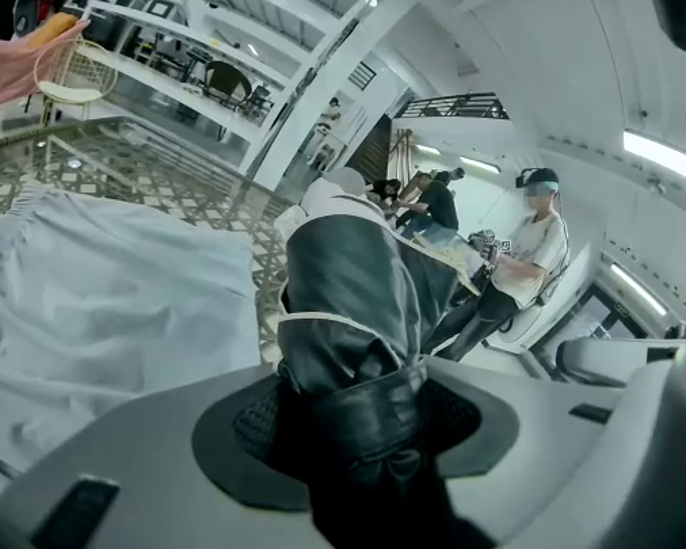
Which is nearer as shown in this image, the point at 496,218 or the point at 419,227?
the point at 419,227

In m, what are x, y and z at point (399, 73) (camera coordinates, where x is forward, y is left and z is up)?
(5.399, -2.021, 7.412)

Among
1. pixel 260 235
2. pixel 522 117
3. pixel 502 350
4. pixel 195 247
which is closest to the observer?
pixel 195 247

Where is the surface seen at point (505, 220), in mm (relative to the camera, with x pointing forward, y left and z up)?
(3144, -3057, 982)

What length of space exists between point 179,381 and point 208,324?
0.050 metres

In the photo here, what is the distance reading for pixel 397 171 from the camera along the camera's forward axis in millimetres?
4454

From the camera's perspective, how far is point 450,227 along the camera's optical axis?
84.88 inches

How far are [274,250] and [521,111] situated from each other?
317.6cm

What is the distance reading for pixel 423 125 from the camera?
4.267 metres

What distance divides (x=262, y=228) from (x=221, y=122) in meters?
1.251

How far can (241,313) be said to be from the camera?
17.0 cm

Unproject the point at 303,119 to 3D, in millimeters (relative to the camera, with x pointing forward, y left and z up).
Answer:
(1426, 349, 1281)

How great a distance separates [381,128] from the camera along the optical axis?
5.213 metres

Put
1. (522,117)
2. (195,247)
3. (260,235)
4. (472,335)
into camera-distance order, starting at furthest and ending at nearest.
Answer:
(522,117) → (472,335) → (260,235) → (195,247)

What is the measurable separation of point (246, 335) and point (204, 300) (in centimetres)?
4.6

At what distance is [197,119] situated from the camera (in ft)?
5.494

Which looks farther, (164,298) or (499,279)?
(499,279)

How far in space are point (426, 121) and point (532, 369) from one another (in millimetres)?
6316

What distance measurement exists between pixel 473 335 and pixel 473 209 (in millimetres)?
3535

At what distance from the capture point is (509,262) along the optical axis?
0.962 meters

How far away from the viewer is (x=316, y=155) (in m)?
3.401

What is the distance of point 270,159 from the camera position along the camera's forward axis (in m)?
1.535

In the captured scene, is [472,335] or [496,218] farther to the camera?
[496,218]
